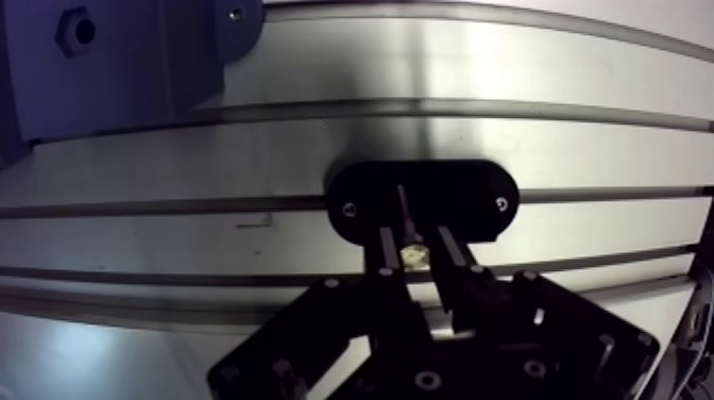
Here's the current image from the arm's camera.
how far between the spot at pixel <222, 173> and the black oval holder plate at <469, 194>
(Unit: cm) 13
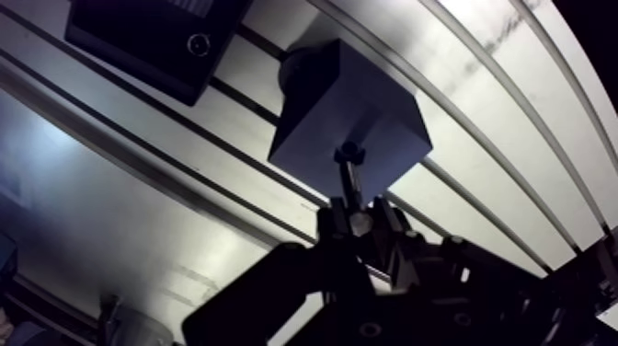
how far between the bolt at <351, 175> and the tray at <129, 38>
(Unit: cm) 19
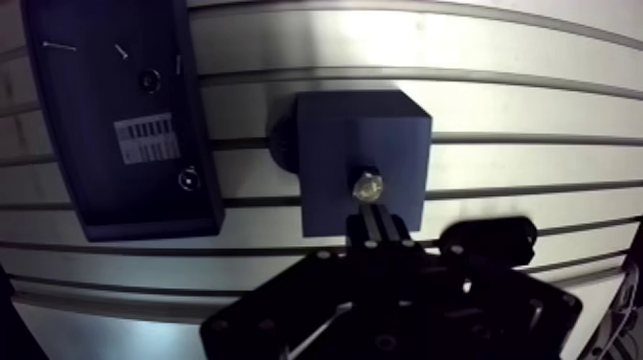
how far between the dark flat tray at <87, 104> and the blue block at <336, 134>
(Unit: cm) 20
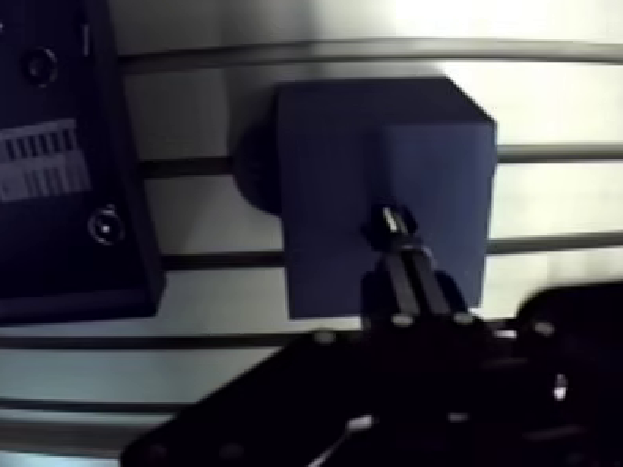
how far between the spot at pixel <366, 141> and the block at <327, 186>
(Unit: cm) 2
